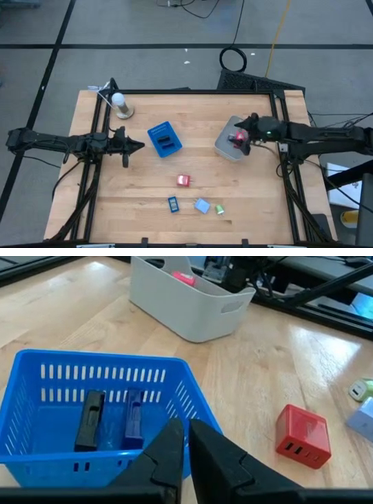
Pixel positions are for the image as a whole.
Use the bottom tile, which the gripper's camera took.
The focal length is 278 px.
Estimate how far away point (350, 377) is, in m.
0.468
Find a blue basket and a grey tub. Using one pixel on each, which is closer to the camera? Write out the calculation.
Blue basket: at (29, 408), depth ≈ 23.6 cm
Grey tub: at (187, 302), depth ≈ 40.4 cm
Compare the depths: 23.6 < 40.4
Closer to the camera: blue basket
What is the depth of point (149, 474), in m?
0.064
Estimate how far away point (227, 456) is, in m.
0.073
